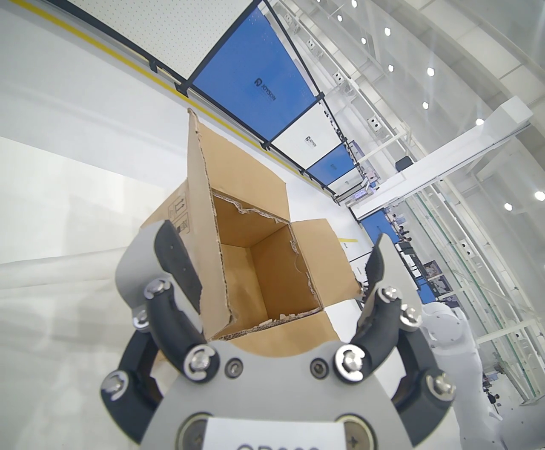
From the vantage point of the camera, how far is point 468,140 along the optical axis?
4.757 meters

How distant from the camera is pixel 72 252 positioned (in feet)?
0.926

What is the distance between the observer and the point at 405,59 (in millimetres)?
5809

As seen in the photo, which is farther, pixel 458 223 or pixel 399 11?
pixel 458 223

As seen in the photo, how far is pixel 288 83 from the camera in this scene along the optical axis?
2.359 meters

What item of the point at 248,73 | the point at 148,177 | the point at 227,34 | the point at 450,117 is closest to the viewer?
the point at 148,177

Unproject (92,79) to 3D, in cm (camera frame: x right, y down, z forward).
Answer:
(-119.5, -94.5, 121.7)

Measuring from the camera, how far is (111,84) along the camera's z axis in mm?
1330

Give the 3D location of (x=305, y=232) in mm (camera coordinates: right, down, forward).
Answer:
(77, 18, 532)

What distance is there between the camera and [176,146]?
1590 mm

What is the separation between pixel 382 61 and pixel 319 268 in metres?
8.825

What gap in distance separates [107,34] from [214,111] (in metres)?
1.135

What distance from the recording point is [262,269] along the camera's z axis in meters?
0.549

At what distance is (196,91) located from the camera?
82.66 inches

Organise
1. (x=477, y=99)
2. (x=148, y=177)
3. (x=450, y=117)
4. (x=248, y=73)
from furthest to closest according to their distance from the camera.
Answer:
1. (x=450, y=117)
2. (x=477, y=99)
3. (x=248, y=73)
4. (x=148, y=177)

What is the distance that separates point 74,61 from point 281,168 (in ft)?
8.424

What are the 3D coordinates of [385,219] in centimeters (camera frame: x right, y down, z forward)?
(330.0, -15.7, 610.8)

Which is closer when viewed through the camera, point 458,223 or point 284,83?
point 284,83

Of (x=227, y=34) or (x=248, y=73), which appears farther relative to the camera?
(x=248, y=73)

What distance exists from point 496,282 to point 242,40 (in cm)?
887.1

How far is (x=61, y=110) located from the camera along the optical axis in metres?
0.968

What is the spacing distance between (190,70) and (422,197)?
8078 mm

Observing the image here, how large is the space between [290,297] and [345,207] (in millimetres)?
5966
